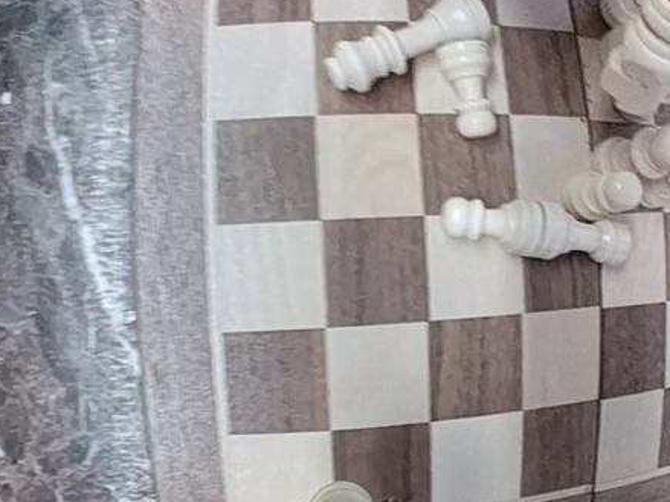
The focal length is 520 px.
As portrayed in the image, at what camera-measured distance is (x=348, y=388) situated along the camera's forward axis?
0.147 meters

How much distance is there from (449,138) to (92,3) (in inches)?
5.53

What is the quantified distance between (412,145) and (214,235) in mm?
63

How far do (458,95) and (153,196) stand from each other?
93mm

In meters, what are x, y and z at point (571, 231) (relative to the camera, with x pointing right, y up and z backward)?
(0.067, 0.006, -0.137)

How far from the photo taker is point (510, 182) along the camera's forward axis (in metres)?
0.151

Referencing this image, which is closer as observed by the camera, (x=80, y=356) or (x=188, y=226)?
(x=188, y=226)

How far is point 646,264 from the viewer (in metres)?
0.154

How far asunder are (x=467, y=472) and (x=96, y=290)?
5.35 inches

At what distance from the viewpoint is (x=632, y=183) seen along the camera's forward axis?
4.96 inches

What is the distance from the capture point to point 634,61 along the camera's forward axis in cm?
9.5

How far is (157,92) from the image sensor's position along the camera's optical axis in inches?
5.75

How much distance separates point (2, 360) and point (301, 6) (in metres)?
0.161

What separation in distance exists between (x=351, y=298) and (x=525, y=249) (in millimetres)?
51

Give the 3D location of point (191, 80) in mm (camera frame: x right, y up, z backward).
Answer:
(-43, 51, -147)

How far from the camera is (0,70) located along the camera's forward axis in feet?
0.543

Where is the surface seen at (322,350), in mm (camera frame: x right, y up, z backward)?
(-3, -28, -147)

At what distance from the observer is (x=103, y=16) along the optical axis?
0.554 feet

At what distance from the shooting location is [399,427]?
148 mm

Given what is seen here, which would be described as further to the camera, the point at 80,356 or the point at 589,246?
the point at 80,356
